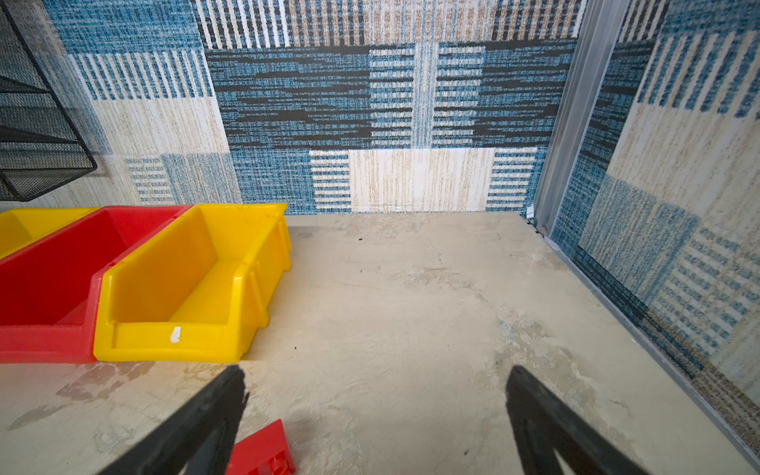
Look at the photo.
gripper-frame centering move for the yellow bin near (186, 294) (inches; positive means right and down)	(-8, 4)
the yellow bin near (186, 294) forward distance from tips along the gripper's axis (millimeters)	186
